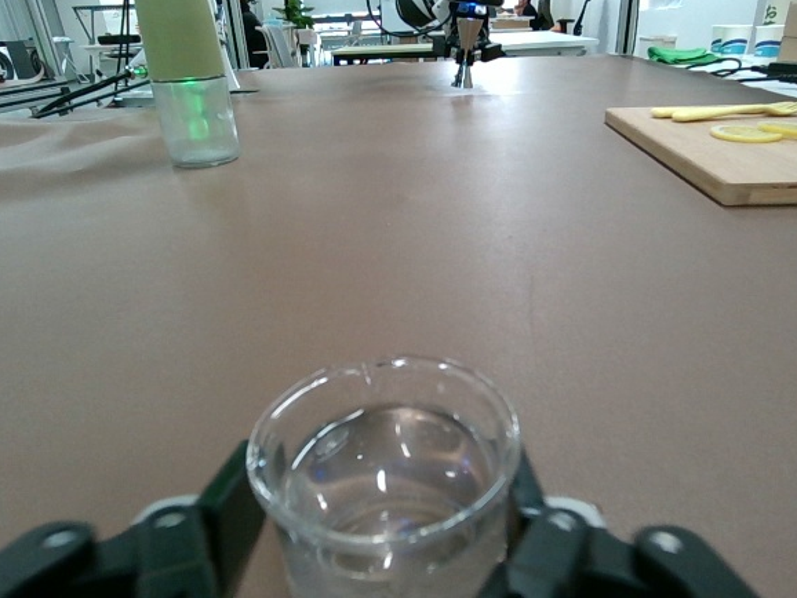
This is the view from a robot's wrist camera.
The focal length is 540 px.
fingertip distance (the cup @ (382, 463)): 4 millimeters
